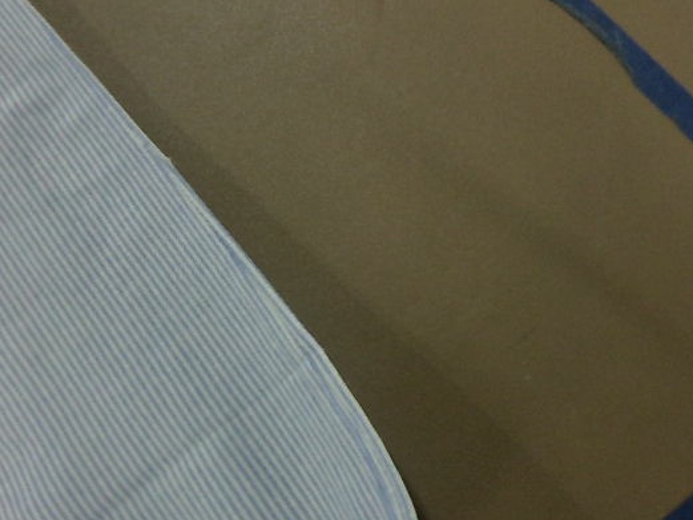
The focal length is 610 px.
(1) What's the depth of the point at (69, 362) in this frame?
Solution: 7.8 inches
(2) Estimate depth: the point at (543, 4).
Solution: 7.7 inches
(3) Could you estimate how far the point at (95, 462) is from the camera?
Solution: 7.4 inches
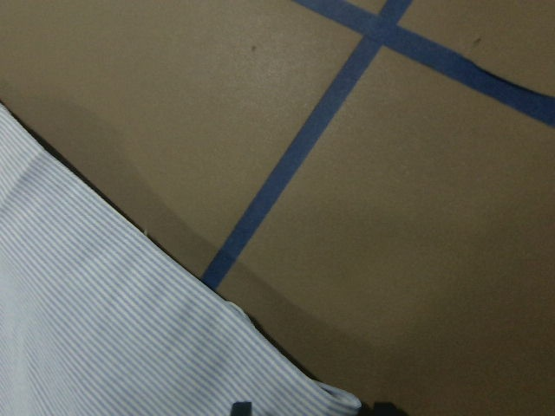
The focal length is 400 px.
(4) What's the depth of the point at (173, 123) in this frame?
Solution: 8.5 inches
(5) Estimate depth: the point at (164, 149).
Solution: 8.5 inches
(6) Could you estimate how far the point at (197, 204) is from the camera?
Solution: 8.0 inches
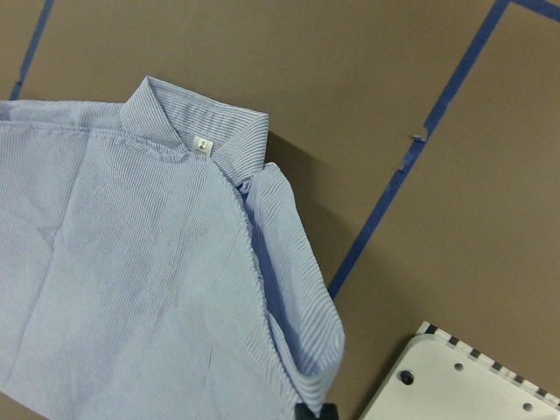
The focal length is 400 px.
(7) What's the depth of the point at (65, 198) in this frame?
Solution: 15.6 inches
(8) Estimate depth: the point at (311, 284).
Solution: 9.1 inches
(9) Could you estimate how far the point at (208, 166) is from the camera?
Solution: 13.8 inches
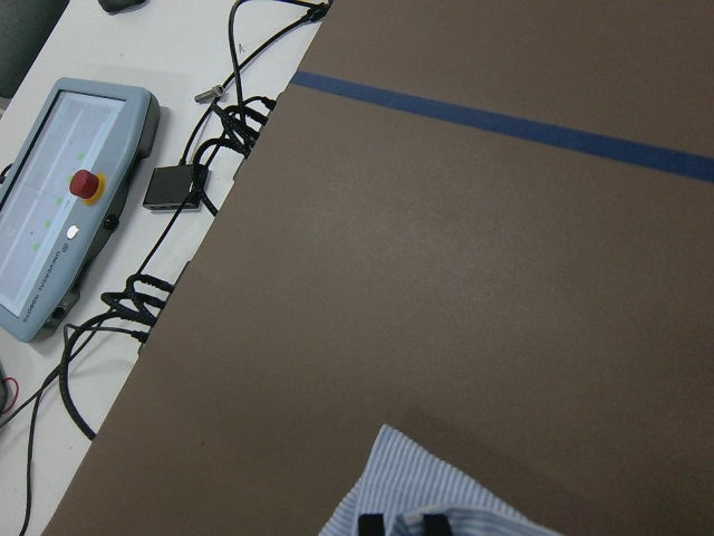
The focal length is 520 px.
(10) What's the depth of the point at (666, 159) in this frame?
Solution: 8.3 inches
(11) Estimate depth: the point at (544, 450).
Solution: 7.8 inches
(12) Could you estimate how far the point at (8, 509) is from the camera?
Solution: 19.7 inches
